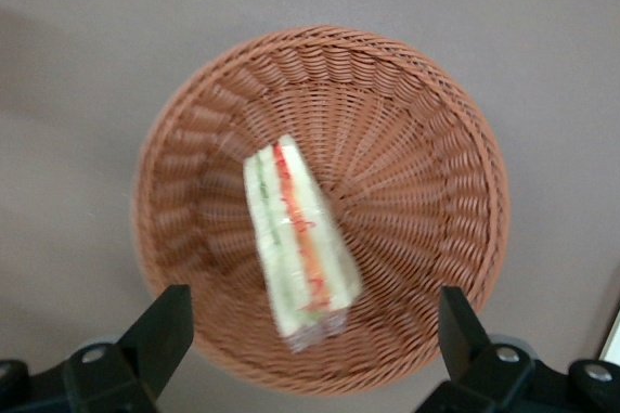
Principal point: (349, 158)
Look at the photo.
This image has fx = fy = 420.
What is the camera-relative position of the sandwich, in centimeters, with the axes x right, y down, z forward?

-3.5, 5.6, 28.7

